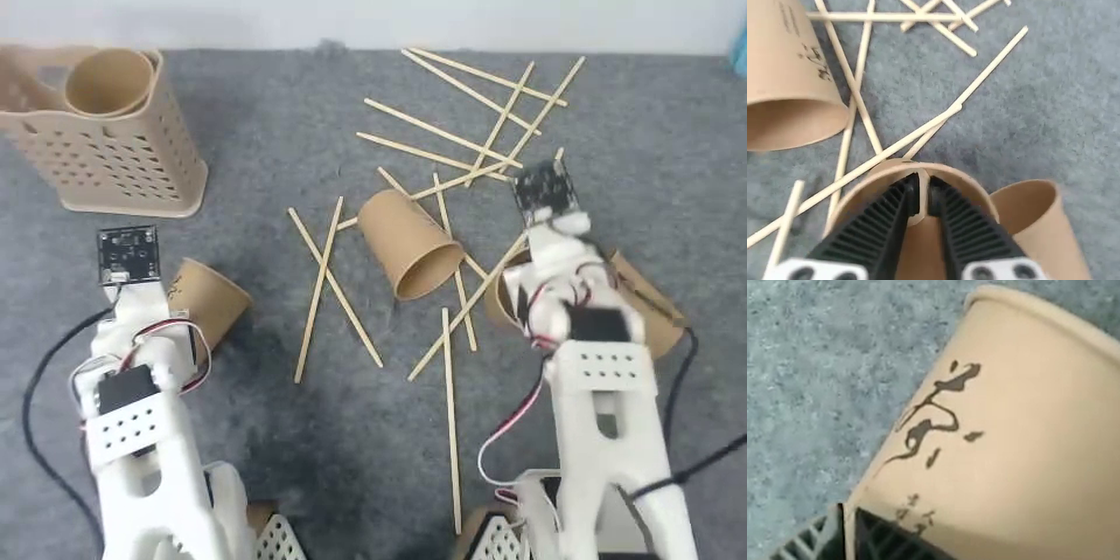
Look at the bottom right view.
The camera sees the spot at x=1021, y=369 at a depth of 11.8 cm.
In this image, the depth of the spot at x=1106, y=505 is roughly 11.9 cm.
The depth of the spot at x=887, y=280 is 20.4 cm.
